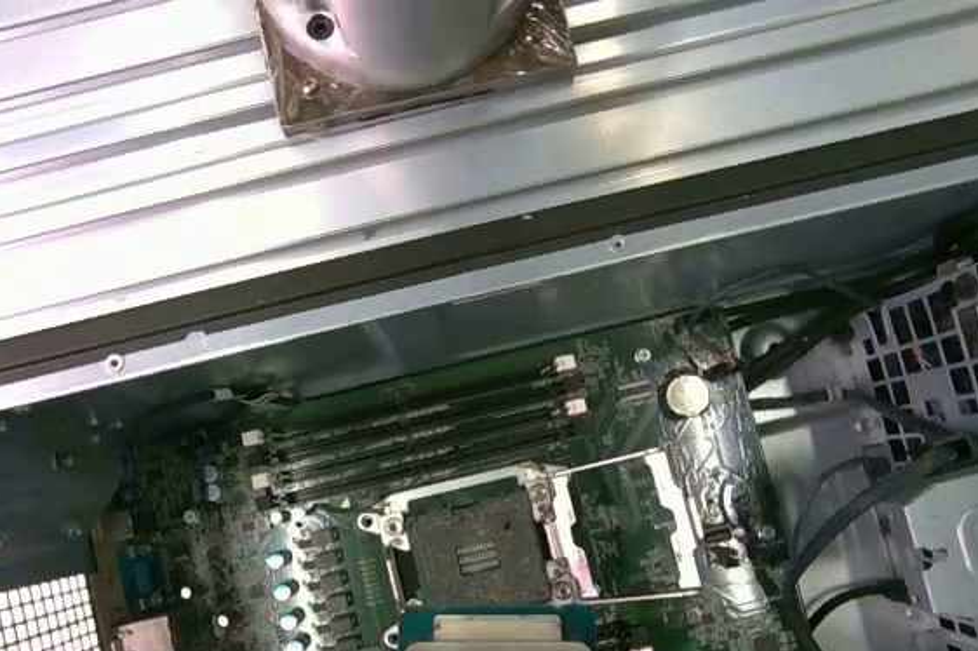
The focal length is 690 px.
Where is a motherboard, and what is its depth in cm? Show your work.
Pixel: (585, 470)
Edge pixels: (115, 641), (779, 530)
Apparent size = sqrt((779 - 115)^2 + (641 - 530)^2) = 673 px
Real size: about 30.3 cm
Depth = focal length * real size / apparent size = 690 * 30.3 / 673 = 31.1 cm
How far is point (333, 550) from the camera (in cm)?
32.2
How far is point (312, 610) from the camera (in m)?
0.32
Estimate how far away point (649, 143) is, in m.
0.36
